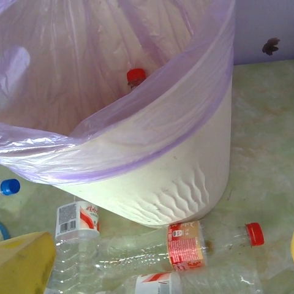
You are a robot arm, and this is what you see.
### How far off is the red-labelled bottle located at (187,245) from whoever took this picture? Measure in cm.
31.3 cm.

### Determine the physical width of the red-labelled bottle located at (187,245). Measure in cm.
6.1 cm.

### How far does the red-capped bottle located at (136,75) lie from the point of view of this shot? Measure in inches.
15.0 in.

